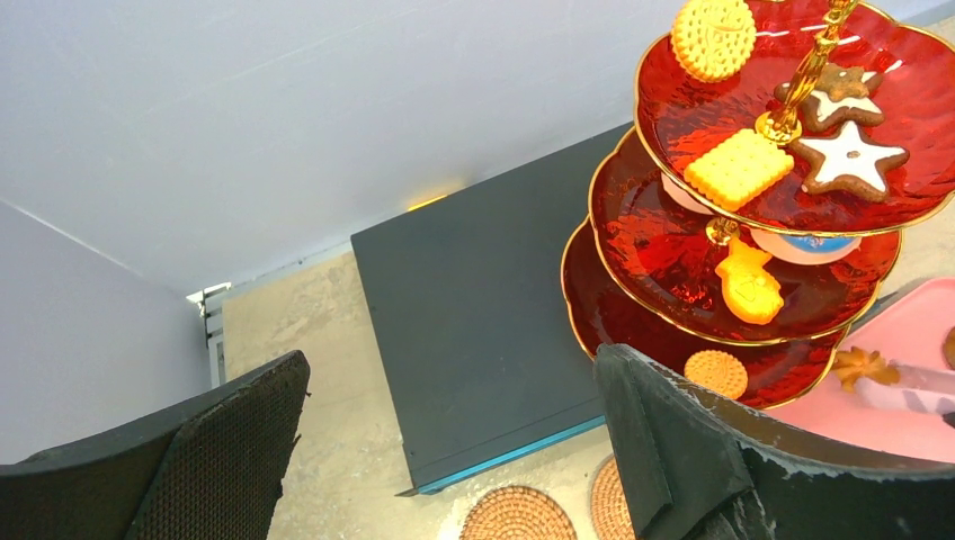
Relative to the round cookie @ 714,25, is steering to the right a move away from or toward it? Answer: Toward.
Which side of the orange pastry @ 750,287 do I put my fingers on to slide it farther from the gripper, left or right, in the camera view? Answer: Left.
